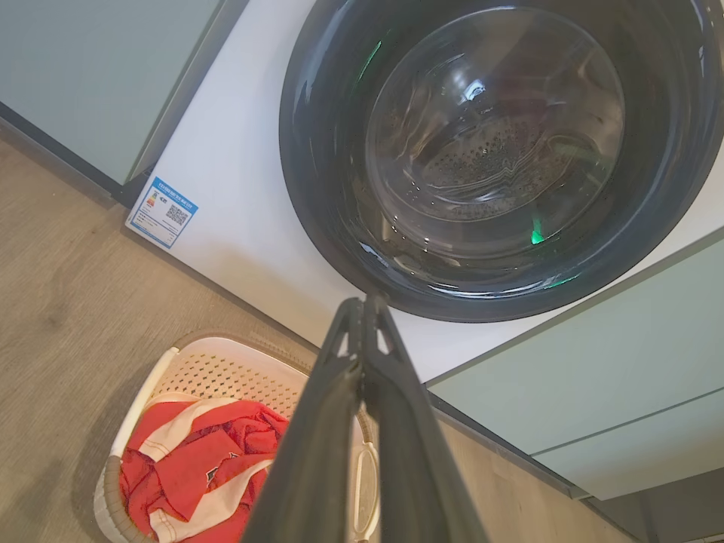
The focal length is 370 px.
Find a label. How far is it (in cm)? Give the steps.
Position in the image: (167, 210)
Edges: (143, 200), (184, 228)
Apparent span = √((184 - 143)² + (228 - 200)²) = 50 px
Physical span ≈ 6.8 cm
Distance from the camera = focal length × physical span / apparent span = 370 × 6.8 / 50 = 50.3 cm
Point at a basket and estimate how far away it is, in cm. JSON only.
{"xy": [217, 366], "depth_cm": 48.0}
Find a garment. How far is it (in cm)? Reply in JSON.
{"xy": [204, 442], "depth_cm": 43.6}
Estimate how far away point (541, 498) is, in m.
1.021
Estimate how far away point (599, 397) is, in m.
0.767
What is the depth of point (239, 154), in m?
0.469
